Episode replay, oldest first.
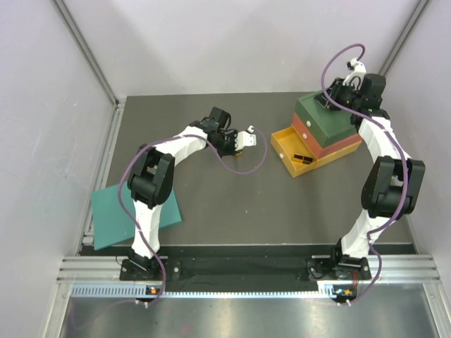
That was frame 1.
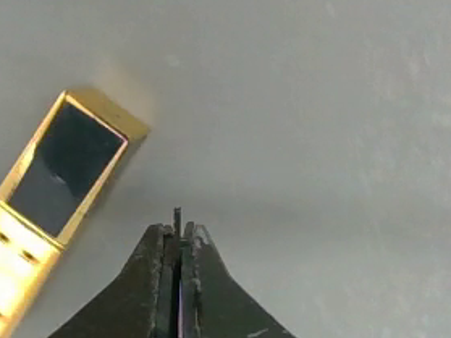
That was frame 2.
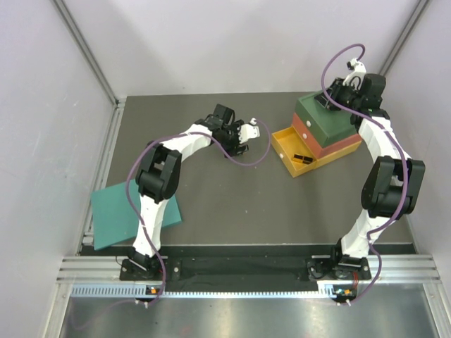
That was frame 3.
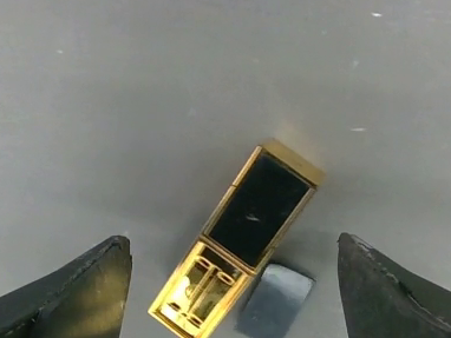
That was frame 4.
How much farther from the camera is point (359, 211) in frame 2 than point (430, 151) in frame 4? 31 mm
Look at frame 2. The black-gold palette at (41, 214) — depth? 171 mm
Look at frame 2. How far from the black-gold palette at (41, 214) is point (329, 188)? 81 mm
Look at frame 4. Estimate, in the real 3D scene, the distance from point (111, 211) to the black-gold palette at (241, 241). 60 mm
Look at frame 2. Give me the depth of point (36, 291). 177 mm
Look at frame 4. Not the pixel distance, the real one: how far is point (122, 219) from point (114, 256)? 57 mm
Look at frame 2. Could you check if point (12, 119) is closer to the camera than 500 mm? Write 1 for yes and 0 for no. 1
